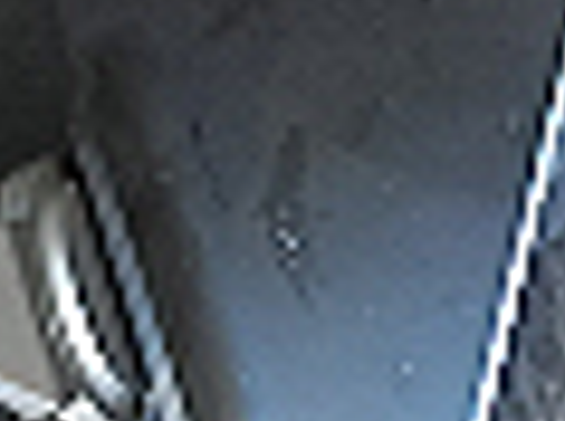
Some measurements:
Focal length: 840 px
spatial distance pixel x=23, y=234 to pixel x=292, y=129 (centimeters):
14
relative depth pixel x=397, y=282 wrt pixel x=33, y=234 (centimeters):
7
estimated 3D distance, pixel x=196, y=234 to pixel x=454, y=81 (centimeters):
14
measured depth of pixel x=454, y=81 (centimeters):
41
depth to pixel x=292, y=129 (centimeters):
41
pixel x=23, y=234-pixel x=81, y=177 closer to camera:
pixel x=23, y=234
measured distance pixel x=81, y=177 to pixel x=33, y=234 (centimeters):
6
